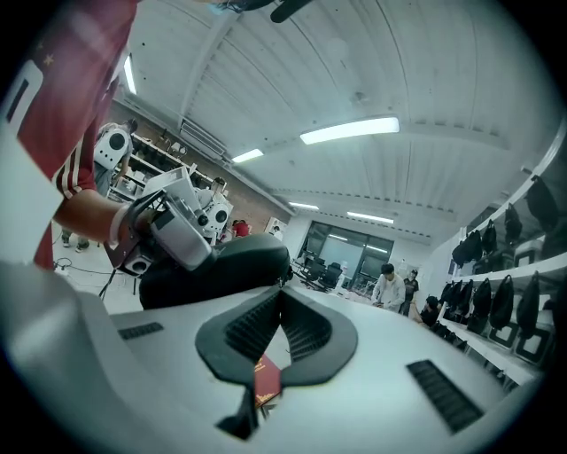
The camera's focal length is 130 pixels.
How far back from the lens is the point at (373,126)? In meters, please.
Looks like 1.007 m.
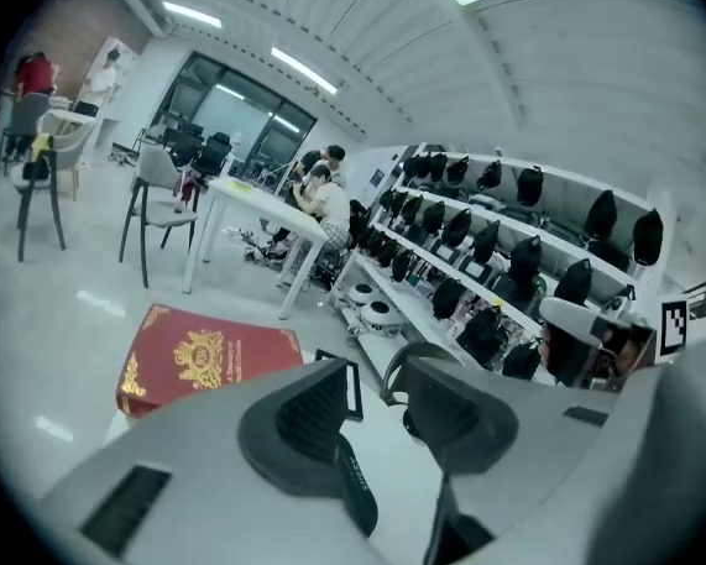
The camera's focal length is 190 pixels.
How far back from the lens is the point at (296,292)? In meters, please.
Looks like 1.416 m.
